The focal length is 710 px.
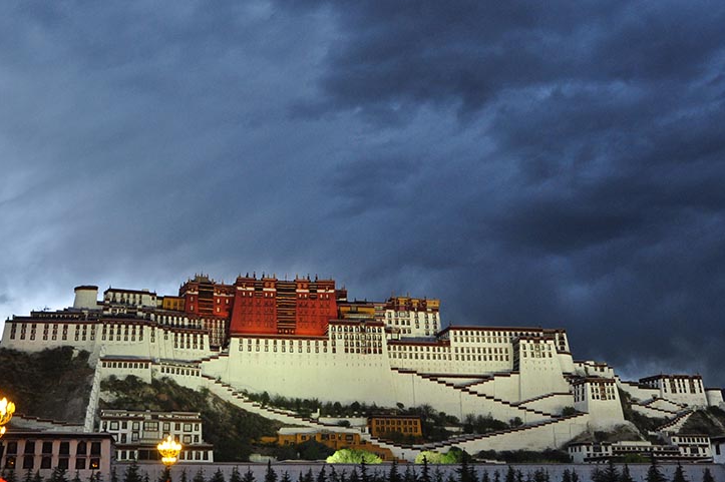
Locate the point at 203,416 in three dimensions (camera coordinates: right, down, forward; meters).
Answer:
(-16.43, 18.11, 72.35)

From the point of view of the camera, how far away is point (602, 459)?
71941 millimetres

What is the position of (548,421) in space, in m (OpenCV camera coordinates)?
(20.79, 20.32, 80.35)

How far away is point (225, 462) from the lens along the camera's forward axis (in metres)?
59.4

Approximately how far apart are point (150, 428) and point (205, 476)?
10621 millimetres

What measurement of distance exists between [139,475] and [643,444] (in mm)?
52048

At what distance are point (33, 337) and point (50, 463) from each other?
27.7 m

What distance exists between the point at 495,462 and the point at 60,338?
161 feet

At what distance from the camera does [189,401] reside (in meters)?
74.9

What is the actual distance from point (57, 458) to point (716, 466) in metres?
59.6

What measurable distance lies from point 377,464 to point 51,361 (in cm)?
3770

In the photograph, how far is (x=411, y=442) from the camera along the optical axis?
247ft

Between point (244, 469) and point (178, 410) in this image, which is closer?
point (244, 469)

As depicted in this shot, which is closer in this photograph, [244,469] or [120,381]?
[244,469]

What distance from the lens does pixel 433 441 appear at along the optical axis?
7739 centimetres

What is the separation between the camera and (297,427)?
74311mm

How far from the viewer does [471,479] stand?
61.3 m

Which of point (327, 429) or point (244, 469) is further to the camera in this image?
point (327, 429)

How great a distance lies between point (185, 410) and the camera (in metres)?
72.5

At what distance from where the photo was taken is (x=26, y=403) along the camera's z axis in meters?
66.9

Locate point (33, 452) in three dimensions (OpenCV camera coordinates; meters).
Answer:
(-25.48, 16.42, 53.89)
